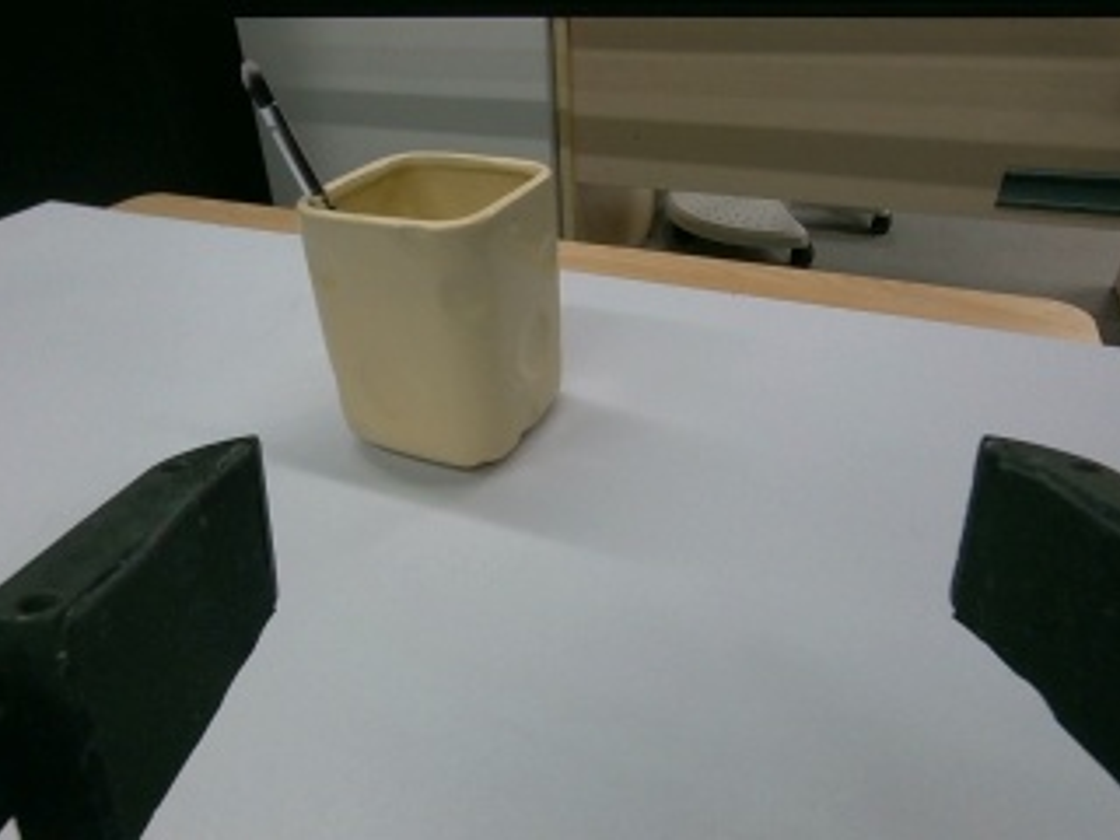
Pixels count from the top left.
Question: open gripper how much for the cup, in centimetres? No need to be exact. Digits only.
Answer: 10

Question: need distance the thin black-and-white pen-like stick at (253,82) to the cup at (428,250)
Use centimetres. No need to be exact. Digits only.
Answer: 9

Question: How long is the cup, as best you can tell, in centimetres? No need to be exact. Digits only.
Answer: 14

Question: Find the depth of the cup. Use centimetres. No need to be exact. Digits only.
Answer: 26

